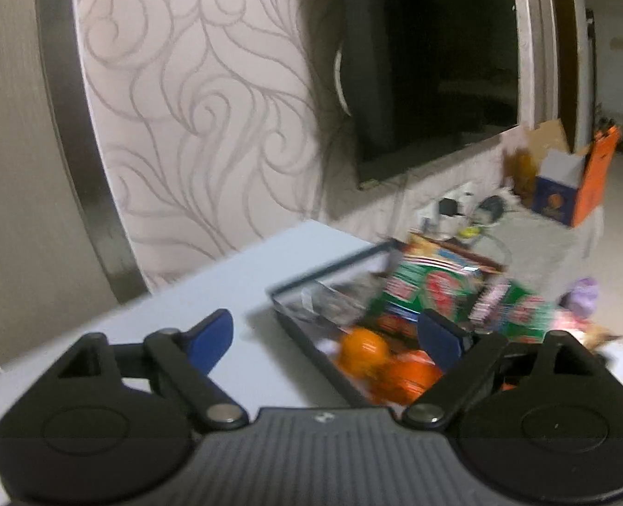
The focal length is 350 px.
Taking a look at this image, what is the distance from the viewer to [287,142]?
650 millimetres

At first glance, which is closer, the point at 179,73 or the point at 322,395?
the point at 322,395

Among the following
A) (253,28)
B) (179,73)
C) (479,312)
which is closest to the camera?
(479,312)

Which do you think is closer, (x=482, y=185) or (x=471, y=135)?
(x=471, y=135)

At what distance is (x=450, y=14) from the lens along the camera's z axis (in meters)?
0.681

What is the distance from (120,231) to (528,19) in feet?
6.290

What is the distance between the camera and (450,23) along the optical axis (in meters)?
0.695

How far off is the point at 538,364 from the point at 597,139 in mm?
1344

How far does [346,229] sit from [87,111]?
2.036 ft

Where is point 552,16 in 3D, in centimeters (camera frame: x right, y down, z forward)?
(134.3, -130.6, 122.0)

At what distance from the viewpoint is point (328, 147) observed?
2.341 feet

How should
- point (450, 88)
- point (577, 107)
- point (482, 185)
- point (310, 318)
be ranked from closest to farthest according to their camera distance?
point (310, 318)
point (450, 88)
point (482, 185)
point (577, 107)

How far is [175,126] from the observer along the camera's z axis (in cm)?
51.0

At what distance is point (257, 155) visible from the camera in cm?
62.2

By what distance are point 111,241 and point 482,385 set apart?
51.1 centimetres

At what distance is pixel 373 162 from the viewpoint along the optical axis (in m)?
0.691

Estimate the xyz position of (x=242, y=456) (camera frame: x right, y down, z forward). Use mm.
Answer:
(-11, 32, 47)

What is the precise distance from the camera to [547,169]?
110.2 cm

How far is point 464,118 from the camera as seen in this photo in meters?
0.859

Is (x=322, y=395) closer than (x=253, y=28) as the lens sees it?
Yes

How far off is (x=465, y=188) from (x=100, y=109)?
111.0 cm

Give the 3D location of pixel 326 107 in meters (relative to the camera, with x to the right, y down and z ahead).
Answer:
(0.029, -0.301, 0.673)

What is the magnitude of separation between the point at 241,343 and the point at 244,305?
0.220 feet
